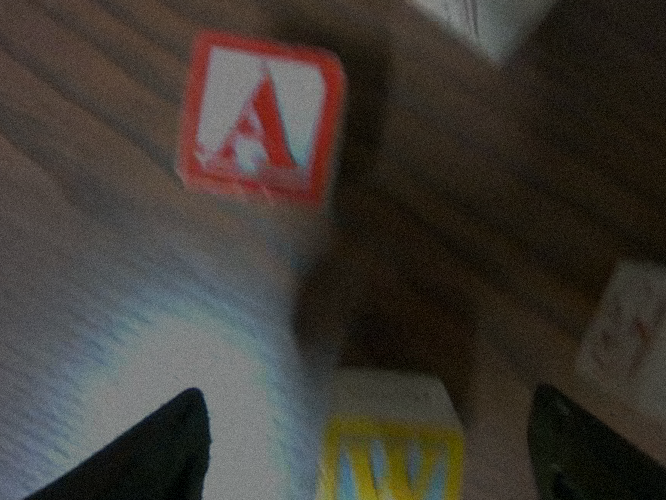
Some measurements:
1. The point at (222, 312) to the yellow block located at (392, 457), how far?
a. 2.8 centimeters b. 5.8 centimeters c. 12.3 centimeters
b. 5.8 centimeters
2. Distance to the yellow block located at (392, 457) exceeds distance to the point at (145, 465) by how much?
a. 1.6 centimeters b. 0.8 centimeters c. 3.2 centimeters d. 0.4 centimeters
c. 3.2 centimeters
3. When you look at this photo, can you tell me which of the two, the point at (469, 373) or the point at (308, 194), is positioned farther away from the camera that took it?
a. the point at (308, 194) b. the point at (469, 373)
b. the point at (469, 373)
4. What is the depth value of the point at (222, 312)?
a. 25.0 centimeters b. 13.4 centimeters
b. 13.4 centimeters
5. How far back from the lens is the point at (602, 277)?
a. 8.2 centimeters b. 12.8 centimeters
b. 12.8 centimeters
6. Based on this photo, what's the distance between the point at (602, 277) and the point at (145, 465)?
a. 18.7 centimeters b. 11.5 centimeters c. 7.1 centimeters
b. 11.5 centimeters
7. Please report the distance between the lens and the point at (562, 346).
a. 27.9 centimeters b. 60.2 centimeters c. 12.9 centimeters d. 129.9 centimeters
c. 12.9 centimeters
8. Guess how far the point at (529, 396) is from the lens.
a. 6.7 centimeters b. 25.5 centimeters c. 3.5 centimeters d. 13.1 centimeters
d. 13.1 centimeters
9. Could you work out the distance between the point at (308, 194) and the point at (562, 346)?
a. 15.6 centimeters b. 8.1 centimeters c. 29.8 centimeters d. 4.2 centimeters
b. 8.1 centimeters
